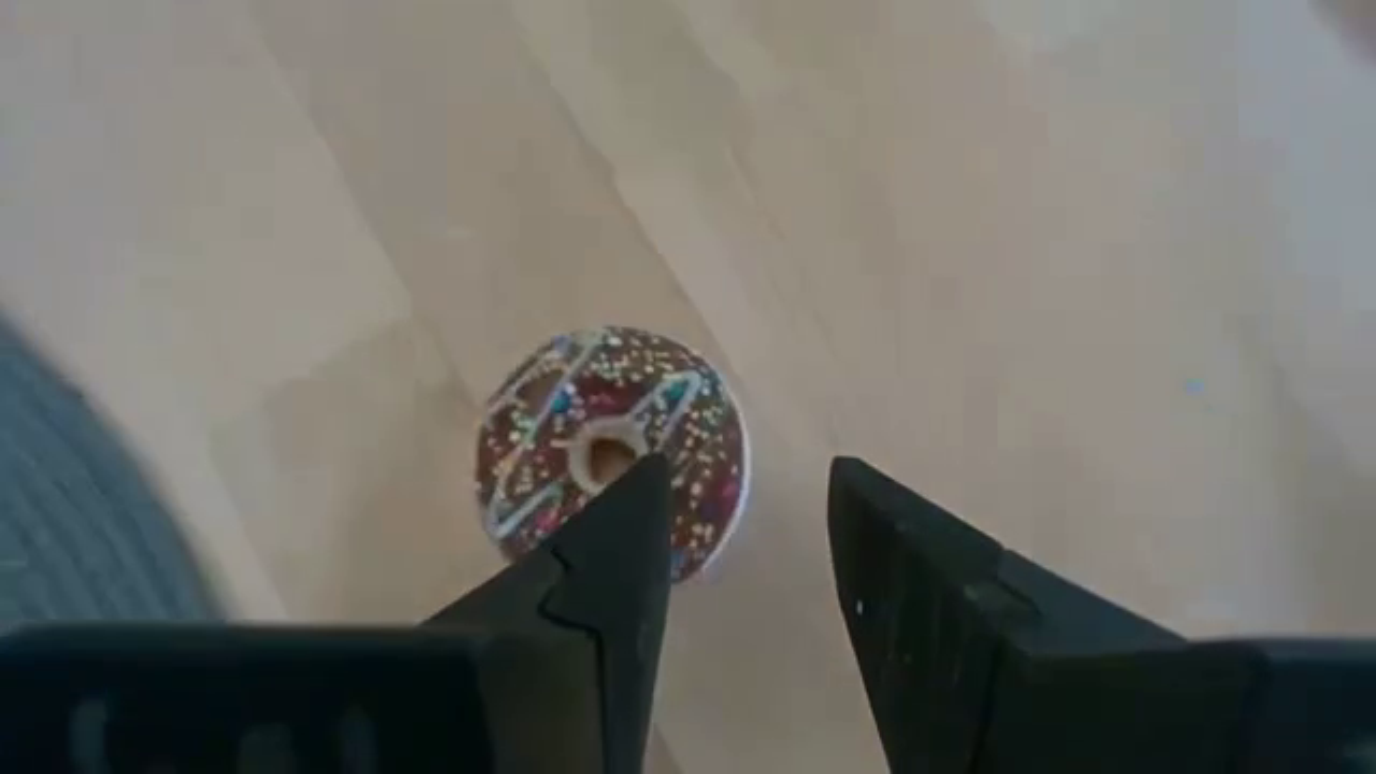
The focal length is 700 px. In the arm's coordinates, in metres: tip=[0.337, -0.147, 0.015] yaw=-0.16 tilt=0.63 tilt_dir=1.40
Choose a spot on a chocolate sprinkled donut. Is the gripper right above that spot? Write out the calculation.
Chocolate sprinkled donut: at (618, 437)
Where the gripper would land: (747, 515)
Error right in the picture ~ -0.023 m
Error up in the picture ~ 0.012 m
Picture right, in the arm's axes = (cos(yaw), sin(yaw)) = (cos(-0.16), sin(-0.16)) = (0.987, -0.159)
Picture up, in the arm's axes = (-sin(yaw), cos(yaw)) = (0.159, 0.987)
Move = error right * picture right + error up * picture up = -0.023 * (0.987, -0.159) + 0.012 * (0.159, 0.987) = (-0.021, 0.016) m
New position = tip + move = (0.337, -0.147) + (-0.021, 0.016) = (0.316, -0.131) m
Length of the move = sqrt((-0.021)**2 + 0.016**2) = 0.026 m
Lined up (within 0.02 m)? 0.026 >= 0.02, so no
